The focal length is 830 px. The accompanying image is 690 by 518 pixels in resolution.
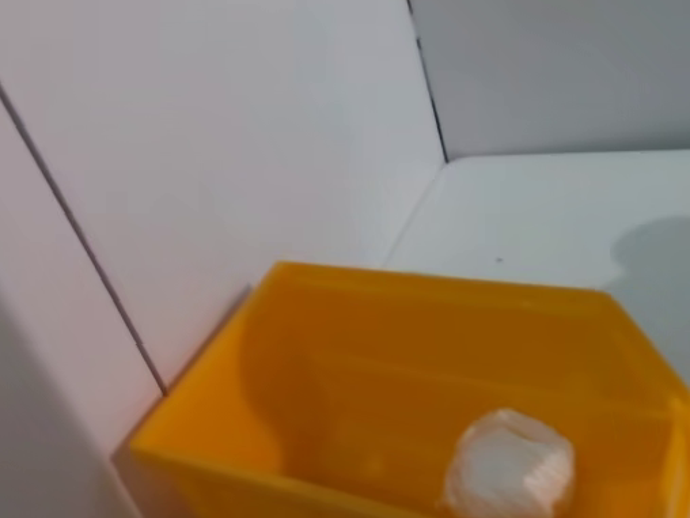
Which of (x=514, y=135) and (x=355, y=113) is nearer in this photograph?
(x=355, y=113)

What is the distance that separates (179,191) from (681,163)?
0.398 m

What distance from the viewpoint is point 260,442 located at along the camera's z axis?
444 mm

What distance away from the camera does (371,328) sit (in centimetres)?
43.7

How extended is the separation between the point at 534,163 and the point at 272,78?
0.274m

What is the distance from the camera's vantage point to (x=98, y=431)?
39.1 cm

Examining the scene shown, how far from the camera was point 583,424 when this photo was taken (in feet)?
1.333

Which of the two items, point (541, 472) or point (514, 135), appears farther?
point (514, 135)

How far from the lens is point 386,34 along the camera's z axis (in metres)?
0.643

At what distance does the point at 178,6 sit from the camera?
16.82 inches

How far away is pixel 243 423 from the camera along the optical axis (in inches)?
17.07

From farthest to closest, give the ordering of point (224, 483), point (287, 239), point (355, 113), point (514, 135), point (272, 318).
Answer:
point (514, 135)
point (355, 113)
point (287, 239)
point (272, 318)
point (224, 483)

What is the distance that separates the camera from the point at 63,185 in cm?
36.4

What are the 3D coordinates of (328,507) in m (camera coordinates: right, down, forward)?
(-0.007, 0.095, 0.321)

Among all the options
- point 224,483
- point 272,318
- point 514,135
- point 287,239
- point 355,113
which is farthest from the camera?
point 514,135

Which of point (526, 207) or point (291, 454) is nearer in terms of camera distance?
point (291, 454)

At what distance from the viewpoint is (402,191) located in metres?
0.678

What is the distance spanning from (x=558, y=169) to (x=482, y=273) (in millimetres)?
137

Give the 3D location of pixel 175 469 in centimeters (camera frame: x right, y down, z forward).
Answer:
(-7.4, 9.2, 36.5)

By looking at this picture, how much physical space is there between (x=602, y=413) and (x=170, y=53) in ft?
0.912

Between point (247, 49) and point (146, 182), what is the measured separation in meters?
0.119

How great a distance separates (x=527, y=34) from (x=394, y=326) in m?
0.336

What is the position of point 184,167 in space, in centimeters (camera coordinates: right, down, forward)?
(-8.5, -4.8, 43.5)
